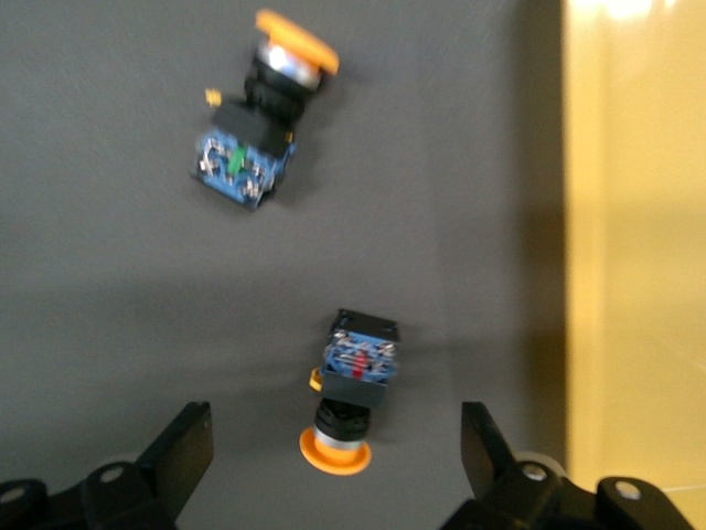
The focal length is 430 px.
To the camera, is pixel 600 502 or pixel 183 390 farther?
pixel 183 390

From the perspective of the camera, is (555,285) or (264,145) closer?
(264,145)

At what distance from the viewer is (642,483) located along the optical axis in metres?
0.097

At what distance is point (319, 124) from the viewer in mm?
209

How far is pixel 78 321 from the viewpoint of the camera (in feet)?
0.768

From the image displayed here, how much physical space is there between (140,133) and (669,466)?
352mm

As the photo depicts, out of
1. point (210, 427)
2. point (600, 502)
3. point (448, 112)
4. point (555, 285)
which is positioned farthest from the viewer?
point (555, 285)

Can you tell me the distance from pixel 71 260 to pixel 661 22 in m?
0.312

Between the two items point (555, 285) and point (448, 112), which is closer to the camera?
point (448, 112)

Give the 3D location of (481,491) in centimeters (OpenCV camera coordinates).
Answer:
(3.6, 6.4, 12.1)

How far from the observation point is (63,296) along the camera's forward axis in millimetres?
230

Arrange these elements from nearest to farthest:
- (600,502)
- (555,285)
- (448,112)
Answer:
(600,502), (448,112), (555,285)

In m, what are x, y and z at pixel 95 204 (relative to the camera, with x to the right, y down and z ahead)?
(-0.134, -0.032, 0.218)

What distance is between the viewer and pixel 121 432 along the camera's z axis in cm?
25.2

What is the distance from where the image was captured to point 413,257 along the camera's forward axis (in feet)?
0.739

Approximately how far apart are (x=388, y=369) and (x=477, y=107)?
0.135m

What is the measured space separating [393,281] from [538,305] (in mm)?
80

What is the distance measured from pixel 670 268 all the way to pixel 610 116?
8.8 cm

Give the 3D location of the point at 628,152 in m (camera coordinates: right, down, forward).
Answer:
(0.134, -0.056, 0.208)

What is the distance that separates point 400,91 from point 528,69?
0.061 meters

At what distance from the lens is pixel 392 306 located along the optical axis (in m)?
0.232

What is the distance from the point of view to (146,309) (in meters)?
0.232

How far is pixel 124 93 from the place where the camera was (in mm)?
205
